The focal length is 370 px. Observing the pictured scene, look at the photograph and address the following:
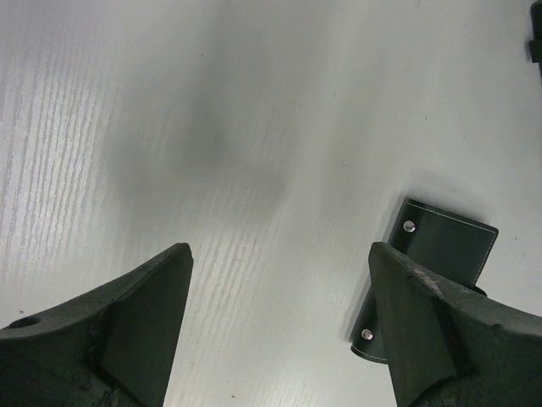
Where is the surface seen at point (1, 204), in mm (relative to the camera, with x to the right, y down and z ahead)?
(-115, 1, 159)

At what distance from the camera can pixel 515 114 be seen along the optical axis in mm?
237

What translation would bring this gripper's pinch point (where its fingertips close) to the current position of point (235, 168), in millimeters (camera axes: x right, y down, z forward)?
(-21, -37, 38)

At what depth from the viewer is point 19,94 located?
0.151 m

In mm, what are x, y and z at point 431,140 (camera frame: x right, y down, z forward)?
(99, -39, 220)

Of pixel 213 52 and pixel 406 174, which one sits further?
pixel 406 174

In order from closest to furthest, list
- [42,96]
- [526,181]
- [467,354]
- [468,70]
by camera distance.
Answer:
[467,354] → [42,96] → [468,70] → [526,181]

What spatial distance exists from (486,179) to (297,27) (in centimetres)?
16.4

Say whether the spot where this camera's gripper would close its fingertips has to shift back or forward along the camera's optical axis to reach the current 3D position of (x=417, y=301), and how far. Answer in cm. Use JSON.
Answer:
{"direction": "back", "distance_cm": 5.6}

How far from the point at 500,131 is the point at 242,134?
6.89 inches

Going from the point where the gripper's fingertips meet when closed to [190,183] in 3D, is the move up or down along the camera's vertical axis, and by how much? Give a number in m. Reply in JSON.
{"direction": "up", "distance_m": 0.029}

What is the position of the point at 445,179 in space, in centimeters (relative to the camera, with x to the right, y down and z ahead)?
(11.3, -1.6, 23.1)

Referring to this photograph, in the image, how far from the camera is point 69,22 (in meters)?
0.150

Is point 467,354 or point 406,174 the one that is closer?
point 467,354

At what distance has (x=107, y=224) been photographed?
0.570 ft

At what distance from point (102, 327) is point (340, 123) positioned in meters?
0.158

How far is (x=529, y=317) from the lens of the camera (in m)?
0.074

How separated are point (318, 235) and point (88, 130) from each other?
12.9cm

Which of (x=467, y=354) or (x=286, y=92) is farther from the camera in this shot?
(x=286, y=92)

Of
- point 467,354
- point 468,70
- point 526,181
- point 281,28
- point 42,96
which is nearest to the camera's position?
point 467,354

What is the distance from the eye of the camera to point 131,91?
163 mm

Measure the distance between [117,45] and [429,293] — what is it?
154 millimetres

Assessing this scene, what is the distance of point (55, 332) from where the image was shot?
66 mm

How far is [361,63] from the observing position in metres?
0.194

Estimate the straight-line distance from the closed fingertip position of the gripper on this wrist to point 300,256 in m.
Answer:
0.064

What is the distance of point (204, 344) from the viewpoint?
205 mm

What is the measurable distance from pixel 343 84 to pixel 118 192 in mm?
126
